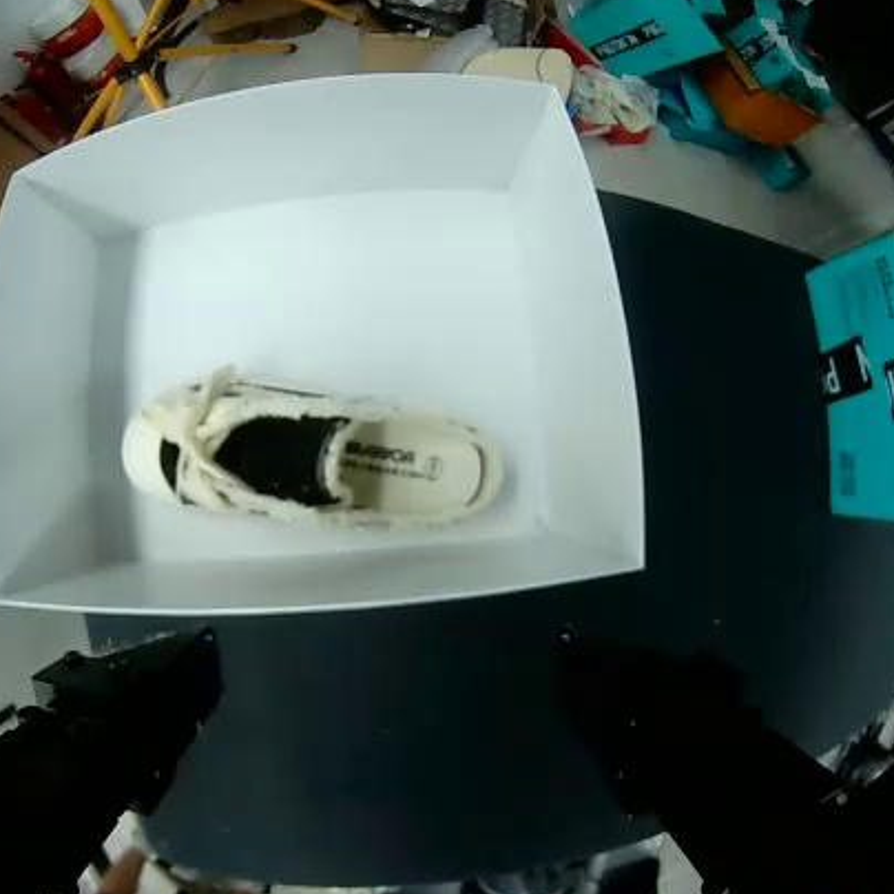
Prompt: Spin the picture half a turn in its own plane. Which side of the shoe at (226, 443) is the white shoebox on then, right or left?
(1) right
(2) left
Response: 2

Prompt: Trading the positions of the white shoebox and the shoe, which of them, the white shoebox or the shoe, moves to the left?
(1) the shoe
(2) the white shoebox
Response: 2

